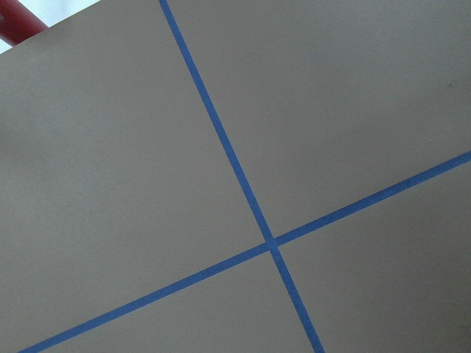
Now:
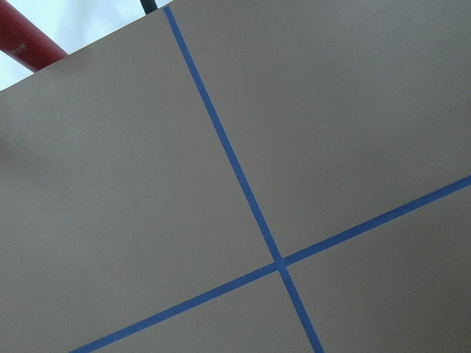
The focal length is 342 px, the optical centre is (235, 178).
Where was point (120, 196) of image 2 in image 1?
[104, 175]
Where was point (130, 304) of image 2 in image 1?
[116, 286]
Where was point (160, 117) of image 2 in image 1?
[146, 92]
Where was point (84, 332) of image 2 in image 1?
[68, 315]
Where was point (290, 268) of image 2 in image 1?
[281, 248]
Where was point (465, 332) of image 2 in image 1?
[462, 312]
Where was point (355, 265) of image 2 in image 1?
[349, 245]
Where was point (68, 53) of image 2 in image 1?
[49, 25]
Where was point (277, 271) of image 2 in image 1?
[269, 252]
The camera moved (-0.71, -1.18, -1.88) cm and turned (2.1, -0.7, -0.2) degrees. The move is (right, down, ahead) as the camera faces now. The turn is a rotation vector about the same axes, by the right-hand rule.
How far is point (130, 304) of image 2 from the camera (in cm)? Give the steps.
Match in image 1: (116, 286)
Lens distortion: small
Corrected for the turn = (116, 286) rotated by (-2.1, 0.7, 0.2) degrees = (119, 299)
Disparity in x = 119 - 130 = -11 px
Pixels from centre = 119 - 235 = -116 px
Depth = (focal length * move right - pixels from centre * move ahead) / disparity = (342 * (-0.71) - (-116) * (-1.88)) / (-11) = (-242.82 - 218.08) / (-11) = -460.9 / (-11) = 41.9 cm
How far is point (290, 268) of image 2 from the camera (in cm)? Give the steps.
Match in image 1: (281, 248)
Lens distortion: small
Corrected for the turn = (281, 248) rotated by (-2.1, 0.7, 0.2) degrees = (285, 261)
Disparity in y = 261 - 268 = -7 px, too small to triangulate
Depth by eye: about 39.7 cm
